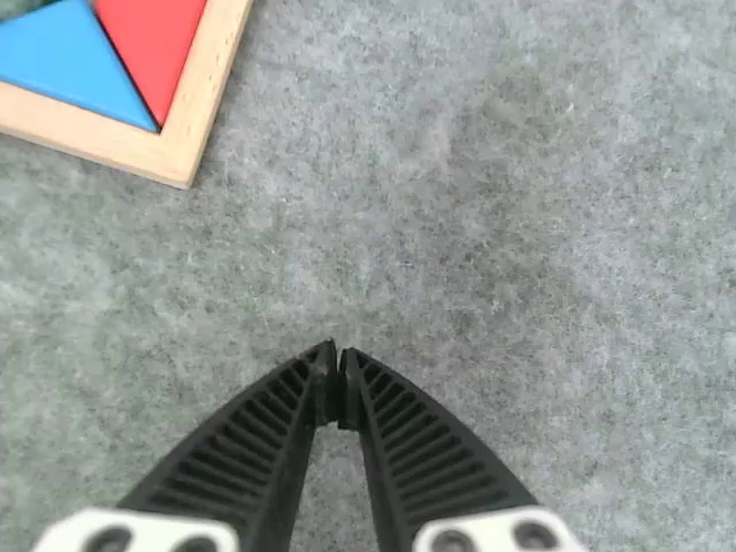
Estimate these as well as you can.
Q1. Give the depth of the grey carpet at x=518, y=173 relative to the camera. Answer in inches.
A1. 6.3

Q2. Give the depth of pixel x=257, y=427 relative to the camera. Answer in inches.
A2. 3.8

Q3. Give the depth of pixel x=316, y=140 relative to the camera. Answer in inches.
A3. 5.7

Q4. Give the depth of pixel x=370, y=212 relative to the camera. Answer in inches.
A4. 5.7

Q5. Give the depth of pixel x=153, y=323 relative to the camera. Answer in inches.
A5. 5.0

